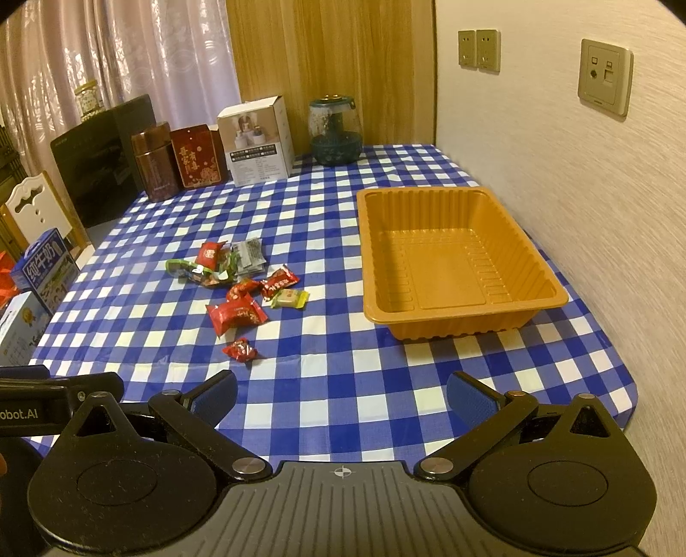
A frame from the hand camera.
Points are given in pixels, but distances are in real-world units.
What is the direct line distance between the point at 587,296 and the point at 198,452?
Roughly 0.468 m
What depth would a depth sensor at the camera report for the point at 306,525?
Roughly 0.042 m
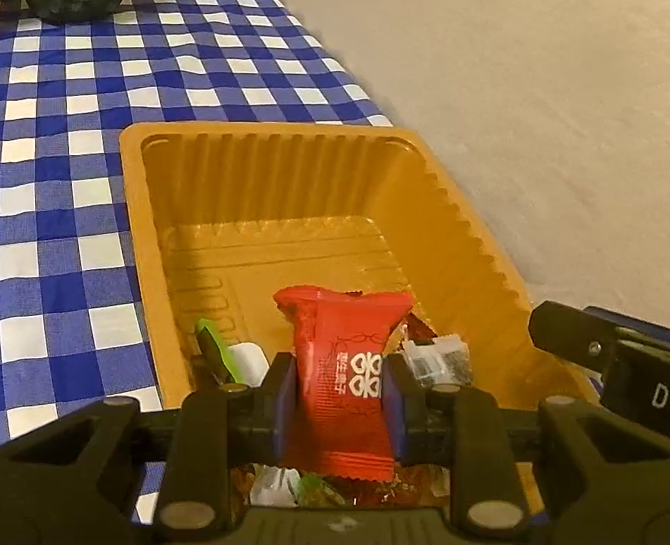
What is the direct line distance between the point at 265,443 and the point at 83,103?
Roughly 0.401 m
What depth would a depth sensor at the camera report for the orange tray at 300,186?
Roughly 0.365 m
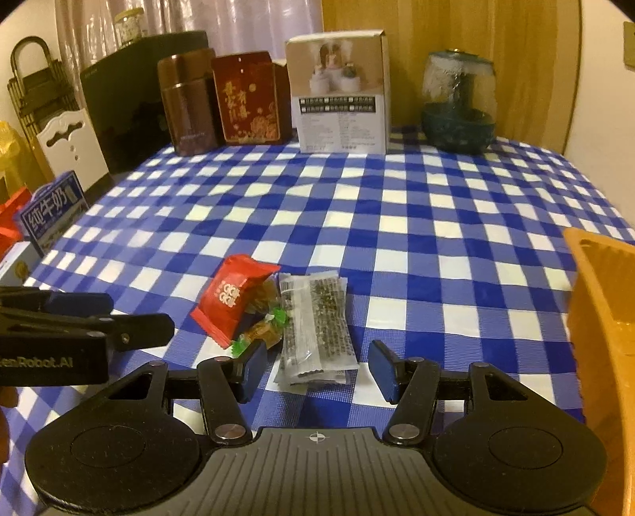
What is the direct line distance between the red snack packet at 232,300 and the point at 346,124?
Roughly 0.319 m
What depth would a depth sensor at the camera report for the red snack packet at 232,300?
Roughly 0.200 m
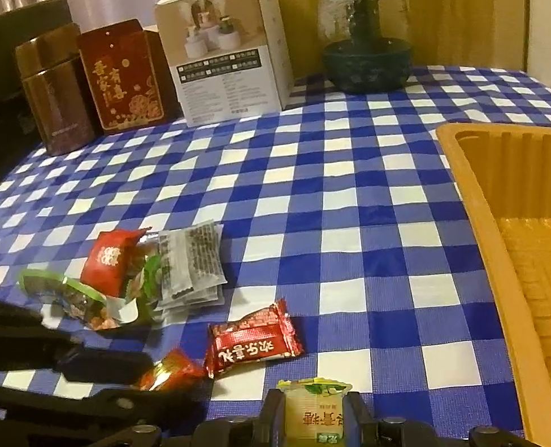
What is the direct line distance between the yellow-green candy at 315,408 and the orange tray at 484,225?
Roughly 0.115 m
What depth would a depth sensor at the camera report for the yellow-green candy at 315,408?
Roughly 0.128 m
